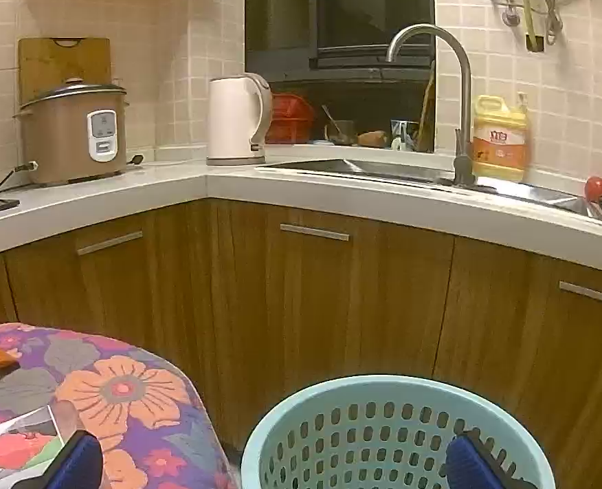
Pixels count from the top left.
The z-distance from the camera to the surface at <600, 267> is 50 cm.
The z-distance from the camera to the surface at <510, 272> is 59 cm.
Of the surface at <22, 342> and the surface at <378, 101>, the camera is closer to the surface at <22, 342>.
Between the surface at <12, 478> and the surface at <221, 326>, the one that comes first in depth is the surface at <12, 478>.
